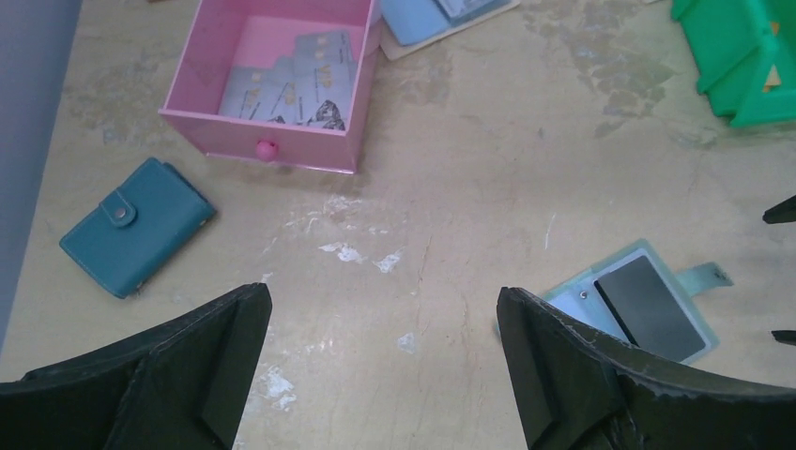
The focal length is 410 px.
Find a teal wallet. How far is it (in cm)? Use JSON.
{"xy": [153, 213], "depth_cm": 34.3}
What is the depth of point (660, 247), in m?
0.36
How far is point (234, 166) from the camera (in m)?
0.38
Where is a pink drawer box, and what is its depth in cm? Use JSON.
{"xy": [244, 30], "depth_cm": 41.8}
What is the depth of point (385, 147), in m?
0.39
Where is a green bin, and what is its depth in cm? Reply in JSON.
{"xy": [739, 30], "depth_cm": 35.5}
